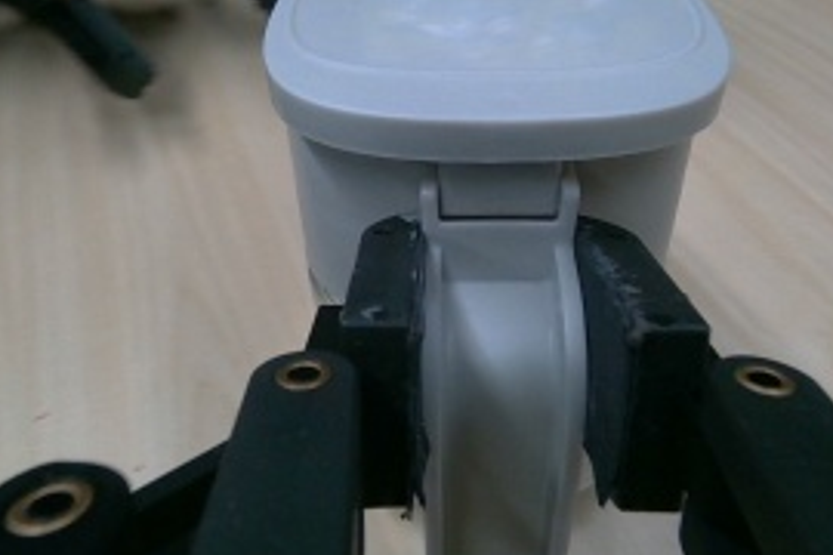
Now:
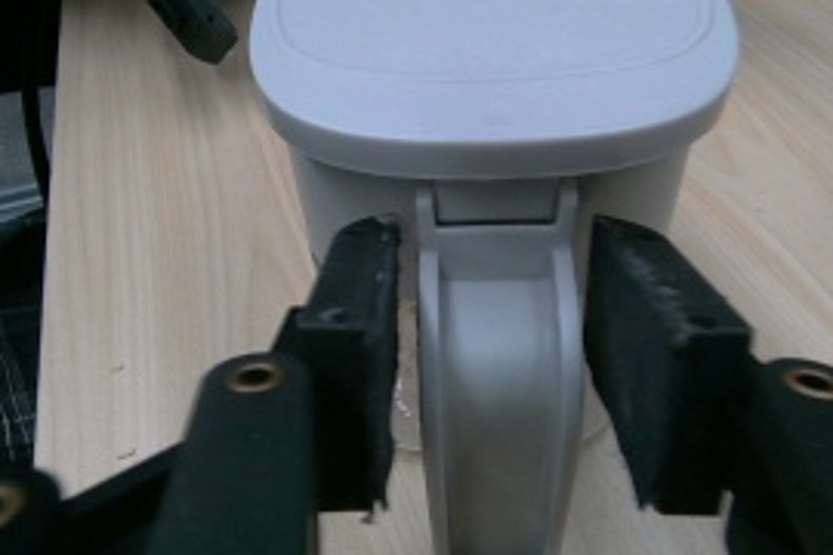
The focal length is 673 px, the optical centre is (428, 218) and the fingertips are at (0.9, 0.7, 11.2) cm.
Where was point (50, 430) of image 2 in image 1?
out of view
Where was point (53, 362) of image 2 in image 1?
out of view
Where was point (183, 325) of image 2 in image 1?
[107, 368]
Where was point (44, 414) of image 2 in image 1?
out of view
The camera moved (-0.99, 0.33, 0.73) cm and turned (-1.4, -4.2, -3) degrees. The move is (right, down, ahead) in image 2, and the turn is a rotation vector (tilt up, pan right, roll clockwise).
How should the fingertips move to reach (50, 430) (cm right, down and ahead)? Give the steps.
Match in image 1: out of view, so can't triangulate
Depth ≈ 18.2 cm
Right of the camera = (x - centre x) * depth / focal length = (50 - 428) * 18.2 / 673 = -10.2 cm
Down from the camera = (y - centre y) * depth / focal length = (430 - 218) * 18.2 / 673 = 5.7 cm
From the fingertips = (right, down, depth) - fingertips = (-10.2, 5.7, 18.2) - (0.9, 0.7, 11.2) = (-11.1, 5.0, 7.0) cm
Would the fingertips close on that exact spot? no
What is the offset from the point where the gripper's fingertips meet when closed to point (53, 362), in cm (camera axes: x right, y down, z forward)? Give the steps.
Match in image 1: out of view, so can't triangulate
Depth ≈ 19.7 cm
Right of the camera = (x - centre x) * depth / focal length = (53 - 428) * 19.7 / 673 = -11.0 cm
Down from the camera = (y - centre y) * depth / focal length = (362 - 218) * 19.7 / 673 = 4.2 cm
From the fingertips = (right, down, depth) - fingertips = (-11.0, 4.2, 19.7) - (0.9, 0.7, 11.2) = (-11.9, 3.5, 8.5) cm
Would the fingertips close on that exact spot? no
